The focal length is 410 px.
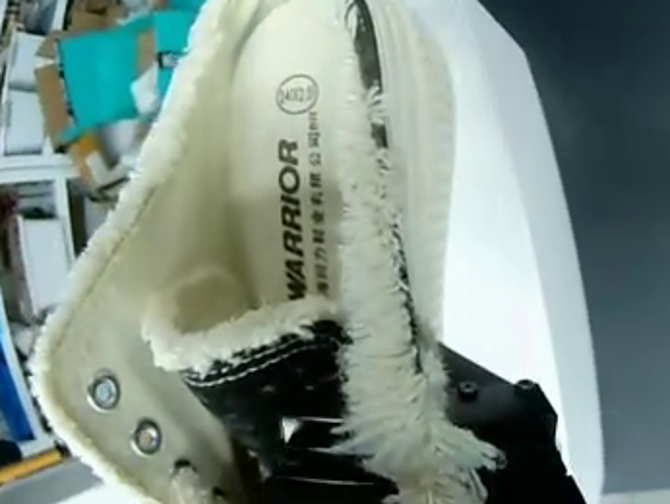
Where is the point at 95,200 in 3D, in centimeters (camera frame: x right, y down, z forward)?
(-95.6, -16.5, 141.0)

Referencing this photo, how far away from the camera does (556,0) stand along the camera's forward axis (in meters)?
0.231

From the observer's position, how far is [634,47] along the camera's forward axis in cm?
20.3

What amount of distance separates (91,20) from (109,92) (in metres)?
0.776

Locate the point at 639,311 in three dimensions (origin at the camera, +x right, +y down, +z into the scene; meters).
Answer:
(0.217, 0.051, 0.236)

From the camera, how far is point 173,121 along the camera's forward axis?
0.106 m

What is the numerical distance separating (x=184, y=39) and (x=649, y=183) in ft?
4.315

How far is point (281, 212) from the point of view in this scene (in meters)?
0.116

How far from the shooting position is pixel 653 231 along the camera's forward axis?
22.2cm

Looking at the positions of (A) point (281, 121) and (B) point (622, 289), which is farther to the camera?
(B) point (622, 289)

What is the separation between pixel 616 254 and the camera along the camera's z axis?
0.242 meters

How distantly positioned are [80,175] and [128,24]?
75.1 centimetres

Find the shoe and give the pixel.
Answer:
[272, 229]

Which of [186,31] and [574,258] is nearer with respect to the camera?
[574,258]

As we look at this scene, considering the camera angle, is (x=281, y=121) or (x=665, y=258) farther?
(x=665, y=258)

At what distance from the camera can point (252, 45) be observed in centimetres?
10.7

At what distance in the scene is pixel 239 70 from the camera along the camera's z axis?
11.1cm

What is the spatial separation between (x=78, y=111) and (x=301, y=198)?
1.595 meters
